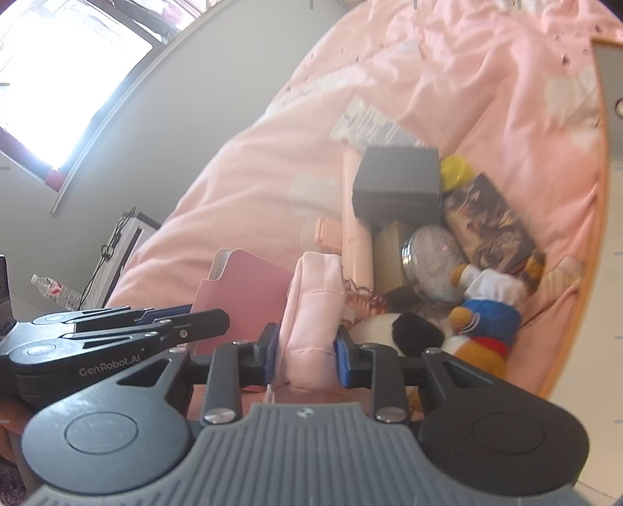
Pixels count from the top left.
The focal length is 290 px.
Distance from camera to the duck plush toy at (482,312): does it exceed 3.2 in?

yes

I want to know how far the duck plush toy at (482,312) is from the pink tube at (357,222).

5.4 in

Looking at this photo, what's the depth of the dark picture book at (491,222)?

8.1 in

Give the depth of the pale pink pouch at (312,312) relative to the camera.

5.2 in

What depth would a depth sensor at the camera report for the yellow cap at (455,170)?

9.6 in

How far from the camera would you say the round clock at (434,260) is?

8.4 in

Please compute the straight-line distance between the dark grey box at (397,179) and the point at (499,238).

3.9 in

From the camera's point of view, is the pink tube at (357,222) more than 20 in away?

no

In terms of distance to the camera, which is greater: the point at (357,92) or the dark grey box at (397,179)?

the point at (357,92)

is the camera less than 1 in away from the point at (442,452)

no

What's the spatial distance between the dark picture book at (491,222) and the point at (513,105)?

5.6 in

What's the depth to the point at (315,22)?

58.0 in

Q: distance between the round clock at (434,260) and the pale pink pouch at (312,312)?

5.1 in

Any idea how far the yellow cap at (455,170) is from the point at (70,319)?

13.6 in

